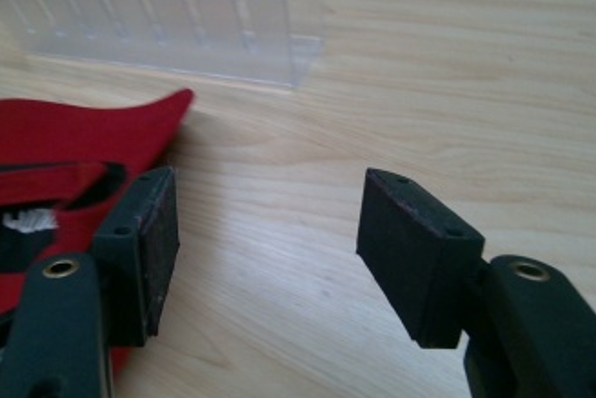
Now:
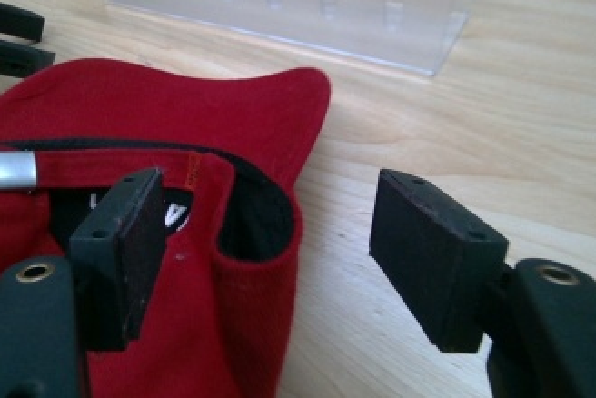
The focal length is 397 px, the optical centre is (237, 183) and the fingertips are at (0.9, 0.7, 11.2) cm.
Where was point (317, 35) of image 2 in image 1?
[201, 64]
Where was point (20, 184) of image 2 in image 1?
out of view
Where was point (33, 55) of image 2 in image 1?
out of view
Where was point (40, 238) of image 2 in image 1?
out of view
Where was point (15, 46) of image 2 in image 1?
out of view
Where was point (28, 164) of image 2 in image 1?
out of view
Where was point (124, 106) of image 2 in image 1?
[36, 137]
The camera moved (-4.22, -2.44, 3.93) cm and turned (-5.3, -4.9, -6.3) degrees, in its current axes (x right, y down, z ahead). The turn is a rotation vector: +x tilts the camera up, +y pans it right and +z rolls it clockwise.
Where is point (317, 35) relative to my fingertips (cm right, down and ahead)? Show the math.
Same point in image 1: (201, 64)
Lens distortion: small
Corrected for the turn = (201, 64) rotated by (5.3, 4.9, 6.3) degrees = (250, 22)
Shift in x = 250 - 317 = -67 px
Pixels from centre = 250 - 237 = 13 px
Depth = (focal length · move right - pixels from centre · move ahead) / shift = (397 · (-4.22) - 13 · 3.93) / (-67) = (-1675.34 - 51.09) / (-67) = -1726.43 / (-67) = 25.8 cm
Right of the camera = (x - centre x) · depth / focal length = (317 - 237) · 25.8 / 397 = 5.2 cm
Down from the camera = (y - centre y) · depth / focal length = (35 - 183) · 25.8 / 397 = -9.6 cm
From the fingertips = (right, down, depth) - fingertips = (5.2, -9.6, 25.8) - (0.9, 0.7, 11.2) = (4.3, -10.3, 14.6) cm
Is that point where the fingertips would close? no
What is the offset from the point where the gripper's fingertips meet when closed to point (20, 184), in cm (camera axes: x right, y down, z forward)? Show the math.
Same point in image 1: out of view, so can't triangulate
Estimated depth ≈ 18.4 cm
Right of the camera = (x - centre x) · depth / focal length = (20 - 237) · 18.4 / 397 = -10.1 cm
Down from the camera = (y - centre y) · depth / focal length = (184 - 183) · 18.4 / 397 = 0.0 cm
From the fingertips = (right, down, depth) - fingertips = (-10.1, 0.0, 18.4) - (0.9, 0.7, 11.2) = (-11.0, -0.7, 7.2) cm
Is that point where the fingertips would close? no
